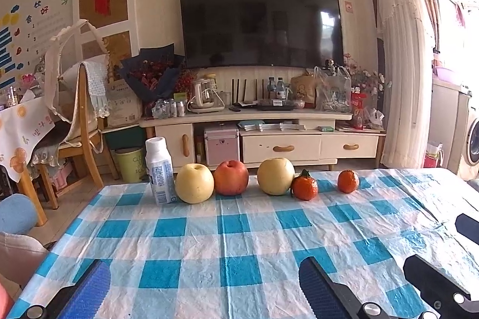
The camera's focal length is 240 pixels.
Operator: If the camera pans steadily, which direction, left or right, makes the white plastic bottle at (160, 171) drop out of view soonest?
Robot: right
Operator: When the white plastic bottle at (160, 171) is dragged toward the photo's centre, which side of it trails, right or left?
Robot: left
